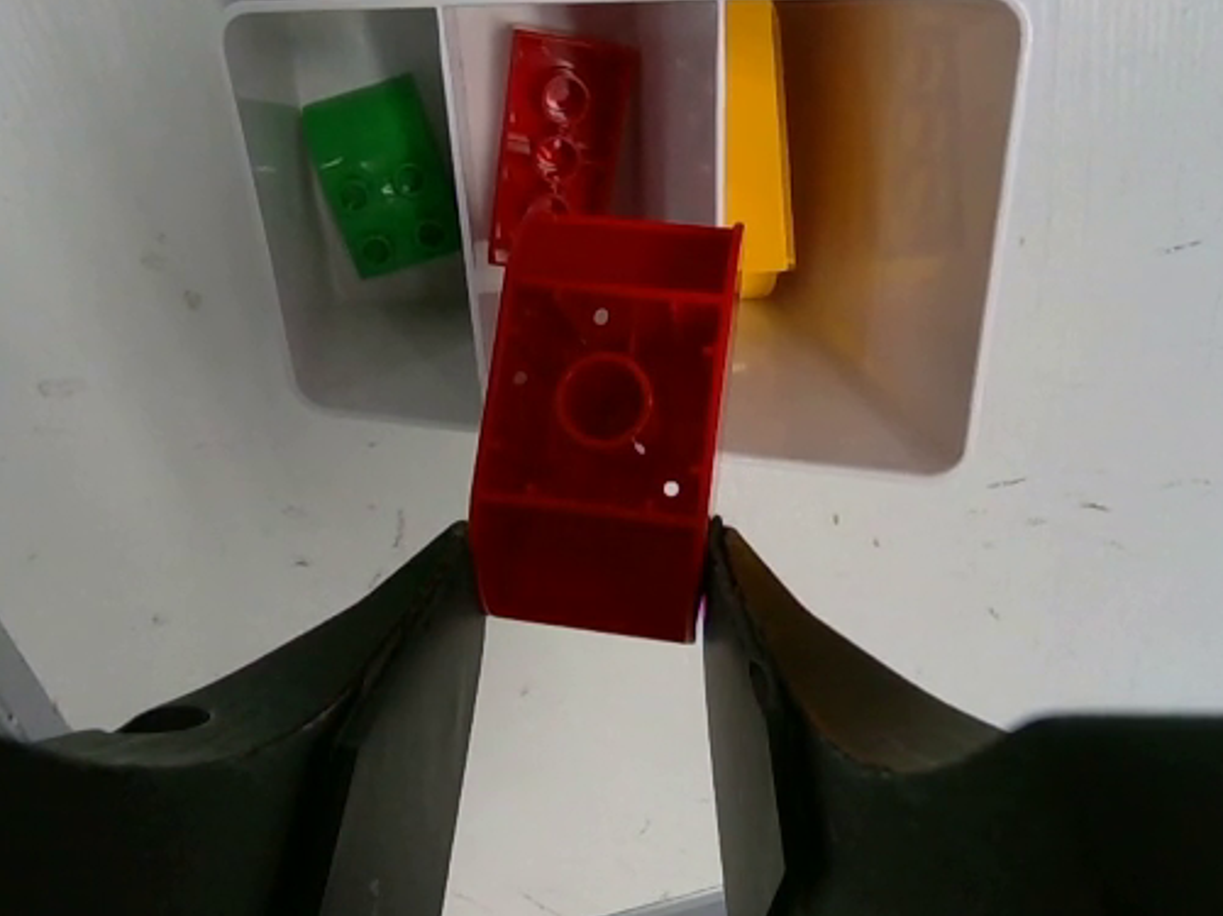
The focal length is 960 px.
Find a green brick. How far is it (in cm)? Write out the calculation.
Position in the image: (386, 186)
Opposite edges: (357, 92), (412, 264)
Size in pixels = √((412 − 357)² + (264 − 92)²) = 181 px
Actual size ≈ 4.8 cm
Distance from the camera = focal length × actual size / size in pixels = 960 × 4.8 / 181 = 25.5 cm
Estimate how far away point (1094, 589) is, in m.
0.404
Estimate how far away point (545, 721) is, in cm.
39.0
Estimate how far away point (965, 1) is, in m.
0.168
